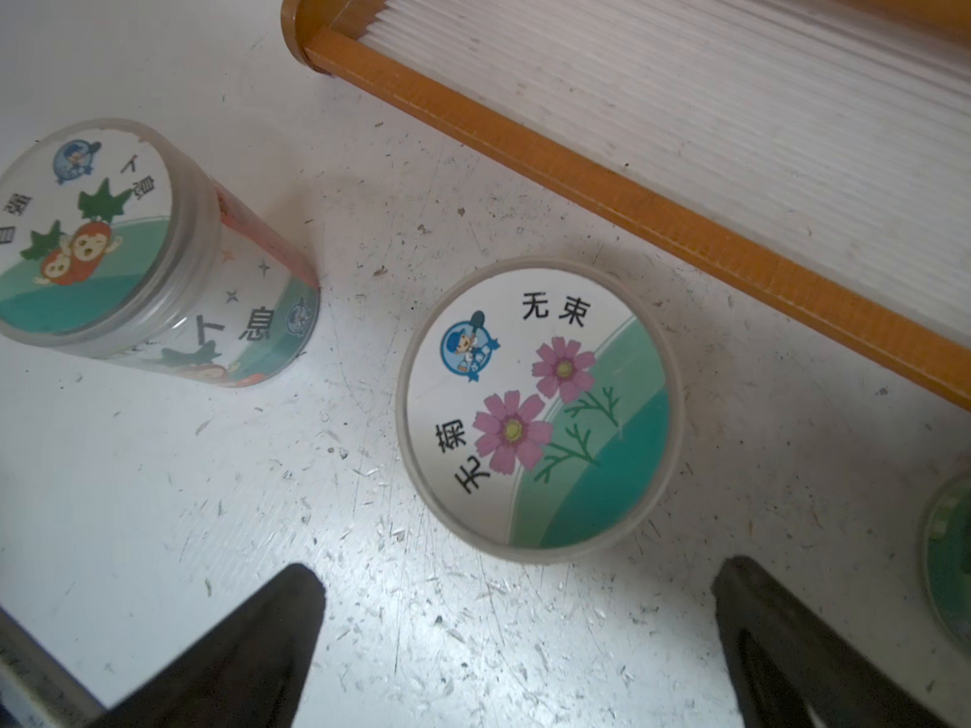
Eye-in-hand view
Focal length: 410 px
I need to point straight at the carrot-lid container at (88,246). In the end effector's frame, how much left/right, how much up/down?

Left 5.8 inches, then up 2.2 inches.

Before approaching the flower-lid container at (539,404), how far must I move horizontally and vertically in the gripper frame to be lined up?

Right 0.3 inches, then up 0.9 inches.

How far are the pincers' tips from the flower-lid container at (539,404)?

1.7 inches.

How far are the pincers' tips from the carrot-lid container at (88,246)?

7.0 inches.

